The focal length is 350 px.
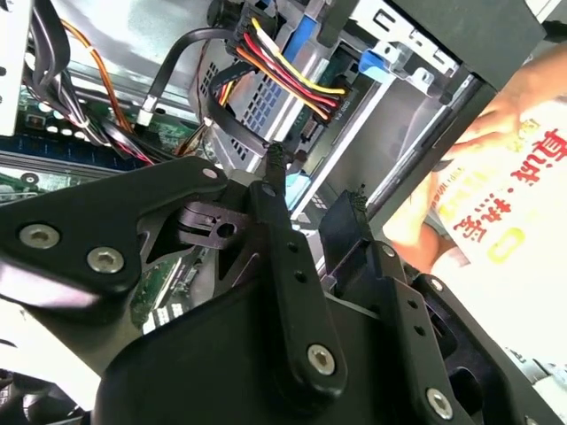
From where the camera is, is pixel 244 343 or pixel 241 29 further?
pixel 241 29

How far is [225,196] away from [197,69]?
0.698ft

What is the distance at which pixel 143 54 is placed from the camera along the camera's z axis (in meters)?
0.270

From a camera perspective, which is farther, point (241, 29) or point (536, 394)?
point (241, 29)

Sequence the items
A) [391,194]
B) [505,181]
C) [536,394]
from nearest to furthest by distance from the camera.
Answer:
[536,394] → [391,194] → [505,181]

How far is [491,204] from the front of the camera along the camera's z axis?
2.101 feet

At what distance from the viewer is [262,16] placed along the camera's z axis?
0.163 m

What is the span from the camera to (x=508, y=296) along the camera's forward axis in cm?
61.5

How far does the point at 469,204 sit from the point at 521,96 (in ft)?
0.848

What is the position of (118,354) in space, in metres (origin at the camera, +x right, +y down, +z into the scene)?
(-0.027, 0.024, 0.058)

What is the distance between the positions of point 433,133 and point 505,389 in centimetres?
16.4

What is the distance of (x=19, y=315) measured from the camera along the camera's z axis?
0.204 feet

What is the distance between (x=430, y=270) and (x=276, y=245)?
71.9 centimetres

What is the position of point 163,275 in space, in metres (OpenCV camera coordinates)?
(-0.114, 0.062, 0.337)

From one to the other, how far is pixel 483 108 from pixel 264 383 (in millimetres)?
212

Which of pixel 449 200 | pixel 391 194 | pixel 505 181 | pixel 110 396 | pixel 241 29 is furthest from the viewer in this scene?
pixel 449 200

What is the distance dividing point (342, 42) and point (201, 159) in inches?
4.19

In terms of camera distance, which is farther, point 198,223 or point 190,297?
point 190,297

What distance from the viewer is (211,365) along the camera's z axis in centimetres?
6.1

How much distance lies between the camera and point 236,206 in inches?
4.32

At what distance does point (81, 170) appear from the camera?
262mm

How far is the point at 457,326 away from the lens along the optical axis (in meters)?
0.101

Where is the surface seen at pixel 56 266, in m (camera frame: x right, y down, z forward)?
(-0.039, 0.010, 0.060)
